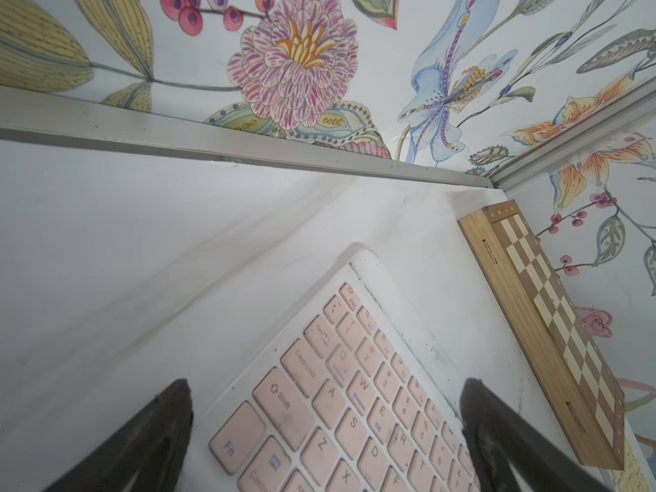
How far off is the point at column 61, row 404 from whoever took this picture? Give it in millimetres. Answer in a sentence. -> The z-distance from the camera to the point at column 61, row 404 is 83 millimetres.
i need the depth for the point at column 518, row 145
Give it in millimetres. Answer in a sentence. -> The depth of the point at column 518, row 145 is 439 millimetres.
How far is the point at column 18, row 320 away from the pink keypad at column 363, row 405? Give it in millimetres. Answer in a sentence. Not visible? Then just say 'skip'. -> As the crow flies, the point at column 18, row 320 to the pink keypad at column 363, row 405 is 138 millimetres.
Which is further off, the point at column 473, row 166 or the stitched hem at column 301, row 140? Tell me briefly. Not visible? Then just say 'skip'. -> skip
